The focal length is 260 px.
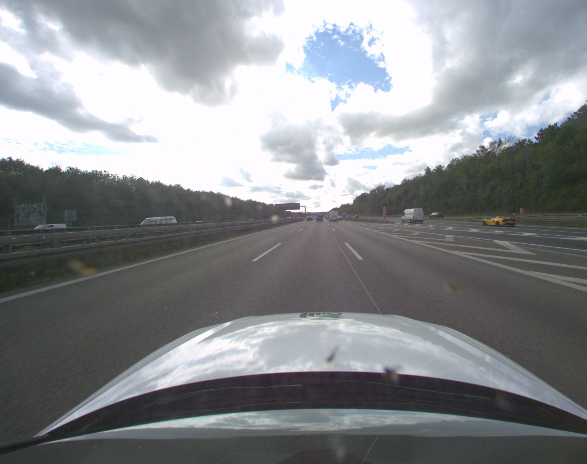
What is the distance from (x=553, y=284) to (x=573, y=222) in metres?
32.3

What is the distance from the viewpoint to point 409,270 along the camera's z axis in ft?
22.8

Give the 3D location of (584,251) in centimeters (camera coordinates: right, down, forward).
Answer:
(1148, 76, 924)

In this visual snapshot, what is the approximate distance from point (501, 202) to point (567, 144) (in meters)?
17.0

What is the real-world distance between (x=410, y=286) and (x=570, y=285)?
333cm

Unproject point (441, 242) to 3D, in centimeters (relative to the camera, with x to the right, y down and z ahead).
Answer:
(791, 58, 1317)

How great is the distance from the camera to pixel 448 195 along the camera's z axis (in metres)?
74.4

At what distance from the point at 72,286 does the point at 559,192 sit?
5998cm

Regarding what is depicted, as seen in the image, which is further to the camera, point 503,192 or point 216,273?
point 503,192

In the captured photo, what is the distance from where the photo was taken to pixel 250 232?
26.1m

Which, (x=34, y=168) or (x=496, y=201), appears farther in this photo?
(x=34, y=168)

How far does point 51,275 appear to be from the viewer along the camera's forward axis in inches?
308

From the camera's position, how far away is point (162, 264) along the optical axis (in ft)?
30.7

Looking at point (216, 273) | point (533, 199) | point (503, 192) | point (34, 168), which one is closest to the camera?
point (216, 273)

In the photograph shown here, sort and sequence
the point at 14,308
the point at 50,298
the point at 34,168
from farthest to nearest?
1. the point at 34,168
2. the point at 50,298
3. the point at 14,308

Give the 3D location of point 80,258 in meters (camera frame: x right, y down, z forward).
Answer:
(-7.40, 0.86, 9.96)

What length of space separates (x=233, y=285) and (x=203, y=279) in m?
1.23

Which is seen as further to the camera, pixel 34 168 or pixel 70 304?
pixel 34 168

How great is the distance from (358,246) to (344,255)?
2.55 meters

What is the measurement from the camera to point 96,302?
17.5ft

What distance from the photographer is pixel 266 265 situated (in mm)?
8280

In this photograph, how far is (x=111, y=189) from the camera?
8322 cm

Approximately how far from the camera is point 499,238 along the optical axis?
14.3m
